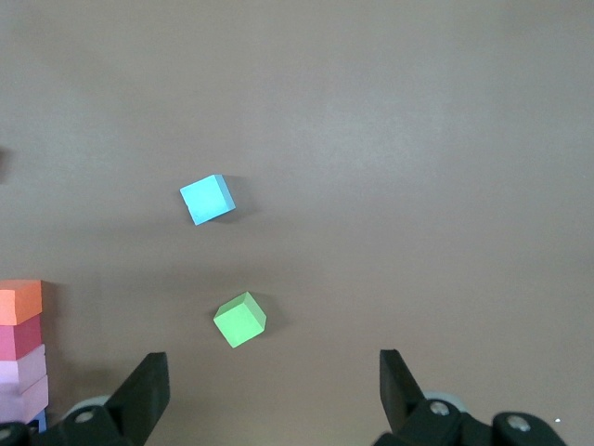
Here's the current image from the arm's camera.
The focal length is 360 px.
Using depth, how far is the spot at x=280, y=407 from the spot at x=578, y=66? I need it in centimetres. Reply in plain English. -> distance from the spot at x=280, y=407 to the spot at x=578, y=66 is roughly 78.1 centimeters
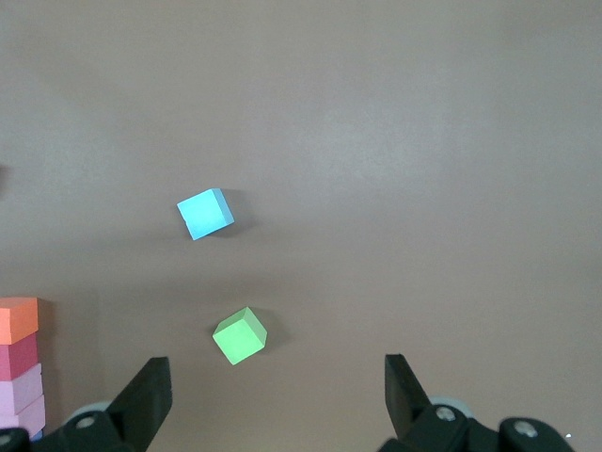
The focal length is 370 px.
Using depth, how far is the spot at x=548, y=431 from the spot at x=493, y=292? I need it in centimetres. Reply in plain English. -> distance from the spot at x=548, y=431 to the spot at x=493, y=292 is roughly 60.1 centimeters
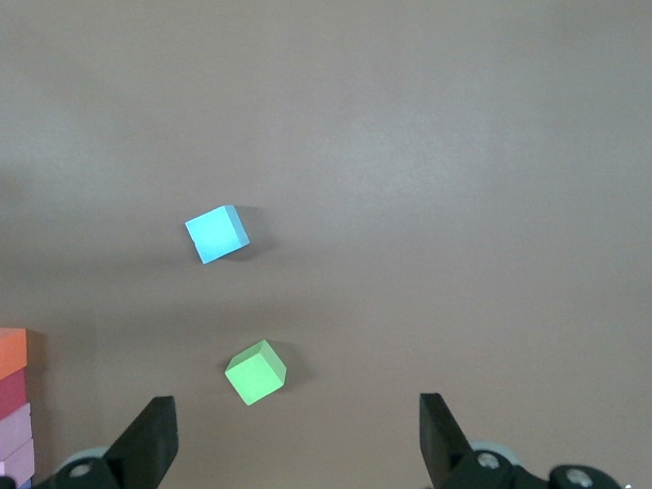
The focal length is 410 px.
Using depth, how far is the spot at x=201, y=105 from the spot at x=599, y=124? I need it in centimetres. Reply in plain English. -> distance from the spot at x=201, y=105 to the spot at x=599, y=124 is roughly 57.8 centimeters
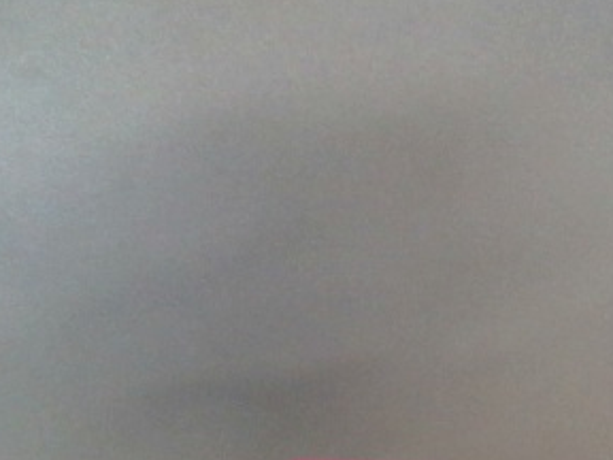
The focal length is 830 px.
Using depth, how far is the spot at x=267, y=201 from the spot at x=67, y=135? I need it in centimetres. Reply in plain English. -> distance from the spot at x=267, y=201 to the spot at x=67, y=135 is roughly 8.2 centimeters
